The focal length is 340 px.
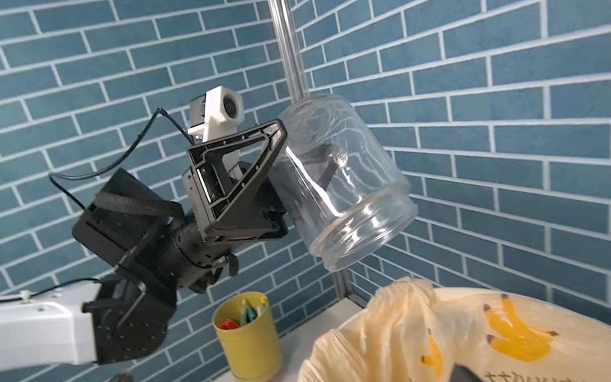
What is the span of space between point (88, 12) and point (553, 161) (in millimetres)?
779

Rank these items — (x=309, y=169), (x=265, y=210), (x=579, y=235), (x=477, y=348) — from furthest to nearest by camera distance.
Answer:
1. (x=579, y=235)
2. (x=477, y=348)
3. (x=265, y=210)
4. (x=309, y=169)

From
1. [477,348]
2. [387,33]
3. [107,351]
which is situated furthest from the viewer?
[387,33]

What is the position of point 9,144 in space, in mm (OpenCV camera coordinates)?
(-524, -77, 560)

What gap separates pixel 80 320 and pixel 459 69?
21.59 inches

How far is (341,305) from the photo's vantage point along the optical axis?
35.46 inches

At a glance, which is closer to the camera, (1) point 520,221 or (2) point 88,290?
(2) point 88,290

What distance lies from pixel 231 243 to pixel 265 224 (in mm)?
42

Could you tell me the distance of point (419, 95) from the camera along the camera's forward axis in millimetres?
578

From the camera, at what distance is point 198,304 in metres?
0.75

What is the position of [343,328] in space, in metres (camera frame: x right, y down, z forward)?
(0.037, 0.130, 0.347)

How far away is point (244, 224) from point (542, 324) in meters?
0.29

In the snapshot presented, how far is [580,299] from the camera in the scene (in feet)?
1.57

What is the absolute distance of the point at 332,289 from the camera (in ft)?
3.01

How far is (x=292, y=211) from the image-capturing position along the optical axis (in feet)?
0.78

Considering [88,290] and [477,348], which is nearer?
[88,290]

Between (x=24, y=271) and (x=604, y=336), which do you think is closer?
(x=604, y=336)

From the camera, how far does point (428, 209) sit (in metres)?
0.66

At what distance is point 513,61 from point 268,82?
0.49 meters

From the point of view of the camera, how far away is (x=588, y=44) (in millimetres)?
379

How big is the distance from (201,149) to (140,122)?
0.51 metres

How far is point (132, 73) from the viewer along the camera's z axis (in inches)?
25.41

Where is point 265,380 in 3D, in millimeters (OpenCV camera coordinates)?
(-84, 358, 686)
